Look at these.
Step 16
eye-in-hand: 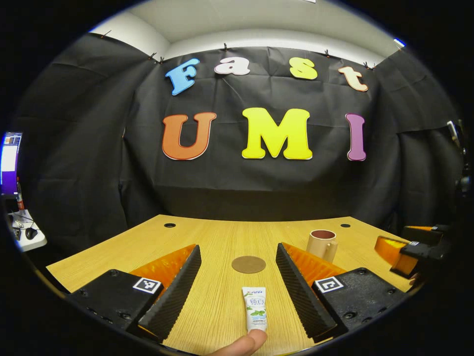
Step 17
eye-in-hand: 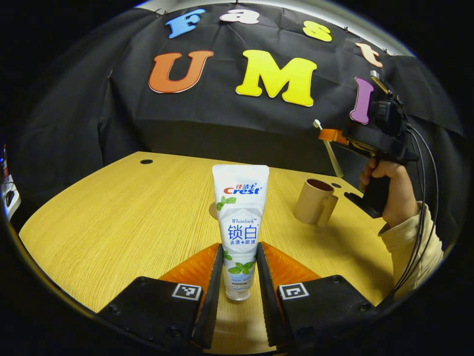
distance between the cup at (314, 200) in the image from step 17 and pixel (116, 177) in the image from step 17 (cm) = 54
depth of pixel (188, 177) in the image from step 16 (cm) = 74
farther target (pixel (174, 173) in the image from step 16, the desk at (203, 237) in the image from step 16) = pixel (174, 173) in the image from step 16
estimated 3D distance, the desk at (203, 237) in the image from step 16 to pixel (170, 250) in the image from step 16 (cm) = 15
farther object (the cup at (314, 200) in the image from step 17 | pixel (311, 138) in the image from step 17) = pixel (311, 138) in the image from step 17
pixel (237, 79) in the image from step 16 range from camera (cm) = 74
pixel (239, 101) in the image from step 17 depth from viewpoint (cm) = 59
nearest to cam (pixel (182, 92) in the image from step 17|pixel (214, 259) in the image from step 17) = pixel (214, 259) in the image from step 17
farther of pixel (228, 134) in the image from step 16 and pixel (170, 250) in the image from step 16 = pixel (228, 134) in the image from step 16
